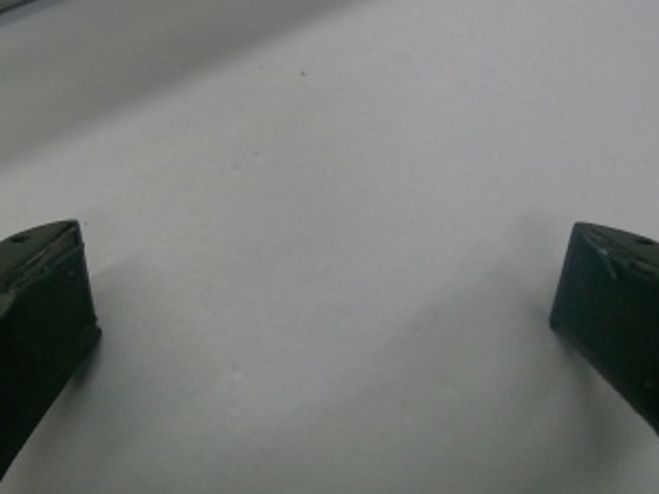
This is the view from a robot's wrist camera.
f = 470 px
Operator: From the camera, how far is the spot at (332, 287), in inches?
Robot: Approx. 4.0in.
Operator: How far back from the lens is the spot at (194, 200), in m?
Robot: Approx. 0.106m.
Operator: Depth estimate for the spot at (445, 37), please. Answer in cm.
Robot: Approx. 13.2cm.
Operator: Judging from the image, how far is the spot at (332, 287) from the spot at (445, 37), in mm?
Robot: Approx. 79mm.
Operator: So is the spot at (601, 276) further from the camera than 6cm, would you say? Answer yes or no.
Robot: Yes.
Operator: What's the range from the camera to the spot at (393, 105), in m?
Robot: Approx. 0.121m.
